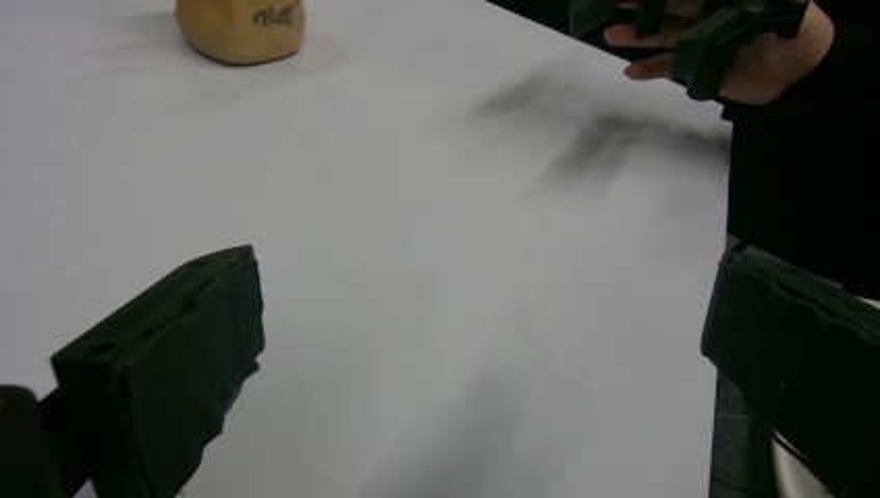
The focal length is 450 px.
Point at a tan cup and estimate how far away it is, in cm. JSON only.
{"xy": [243, 32], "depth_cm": 29.1}
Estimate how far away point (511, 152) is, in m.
0.312
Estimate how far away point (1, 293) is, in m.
0.157
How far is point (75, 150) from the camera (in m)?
0.215
